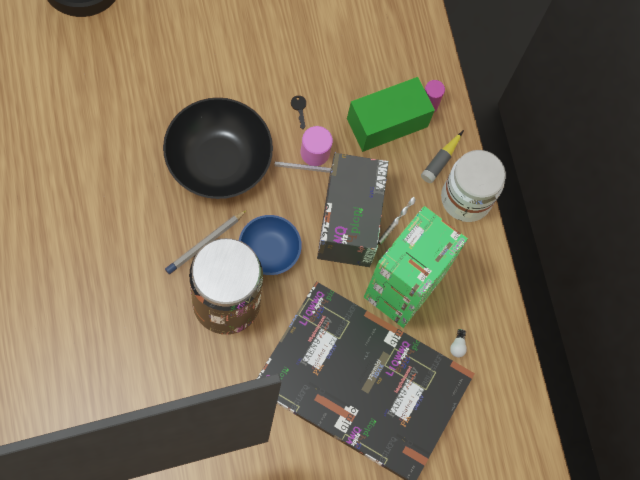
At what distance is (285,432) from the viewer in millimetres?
1418

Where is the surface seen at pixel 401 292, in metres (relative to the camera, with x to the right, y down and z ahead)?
(0.097, 0.062, 1.361)

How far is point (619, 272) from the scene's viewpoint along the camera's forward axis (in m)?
2.02

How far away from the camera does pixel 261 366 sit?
1441 millimetres

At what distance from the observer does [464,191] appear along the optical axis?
4.714ft

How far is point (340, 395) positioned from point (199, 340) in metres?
0.19

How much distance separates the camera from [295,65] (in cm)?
157.4

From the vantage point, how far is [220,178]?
1.51 m

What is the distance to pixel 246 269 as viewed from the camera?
1.33 m

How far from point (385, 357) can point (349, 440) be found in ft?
0.37

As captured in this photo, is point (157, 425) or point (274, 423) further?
point (274, 423)

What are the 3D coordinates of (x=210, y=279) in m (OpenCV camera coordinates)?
(-0.126, 0.045, 1.321)

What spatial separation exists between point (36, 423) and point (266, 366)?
0.944ft

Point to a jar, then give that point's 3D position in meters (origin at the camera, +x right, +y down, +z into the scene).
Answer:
(226,286), at (-0.107, 0.053, 1.320)

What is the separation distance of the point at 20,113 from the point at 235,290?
0.43m

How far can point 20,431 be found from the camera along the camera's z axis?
1394 millimetres

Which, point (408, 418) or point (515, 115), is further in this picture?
point (515, 115)

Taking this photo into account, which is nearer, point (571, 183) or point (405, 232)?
point (405, 232)

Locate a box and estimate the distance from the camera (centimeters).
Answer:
(353, 210), 143.0 centimeters
